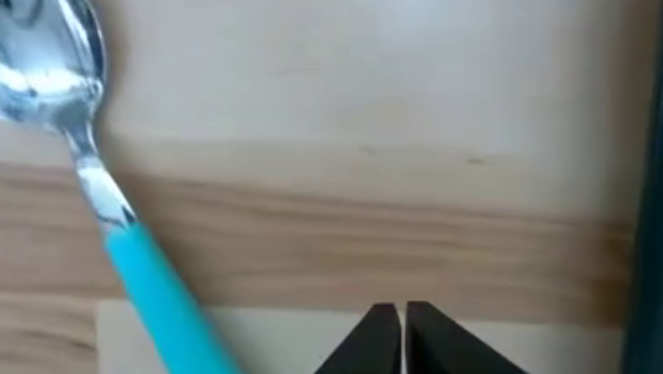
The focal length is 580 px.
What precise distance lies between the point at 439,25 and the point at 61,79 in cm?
9.1

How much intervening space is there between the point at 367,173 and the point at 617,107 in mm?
63

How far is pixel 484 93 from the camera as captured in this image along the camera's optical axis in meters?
0.141

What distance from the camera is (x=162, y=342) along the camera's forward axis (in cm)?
14.2

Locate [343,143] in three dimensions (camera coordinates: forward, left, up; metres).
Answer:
(0.145, -0.003, 0.011)

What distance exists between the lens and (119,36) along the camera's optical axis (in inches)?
5.72

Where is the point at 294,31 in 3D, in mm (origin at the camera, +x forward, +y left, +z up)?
(142, 9, 37)

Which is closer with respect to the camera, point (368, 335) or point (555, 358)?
point (368, 335)

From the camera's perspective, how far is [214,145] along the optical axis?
0.147 m

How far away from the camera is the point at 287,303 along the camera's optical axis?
0.152 meters

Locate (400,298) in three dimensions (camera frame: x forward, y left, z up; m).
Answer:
(0.149, -0.018, -0.029)

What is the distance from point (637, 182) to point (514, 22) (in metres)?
0.050

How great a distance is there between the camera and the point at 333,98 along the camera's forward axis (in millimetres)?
144

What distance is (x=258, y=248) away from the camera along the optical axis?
0.493 feet

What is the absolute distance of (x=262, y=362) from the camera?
15.5 cm

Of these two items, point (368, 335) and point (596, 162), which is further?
point (596, 162)

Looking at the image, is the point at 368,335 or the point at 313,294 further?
the point at 313,294

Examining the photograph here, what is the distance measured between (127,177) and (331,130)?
0.177ft

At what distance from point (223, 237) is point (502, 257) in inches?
2.85

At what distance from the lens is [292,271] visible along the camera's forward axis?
0.151 metres

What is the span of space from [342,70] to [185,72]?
1.52 inches
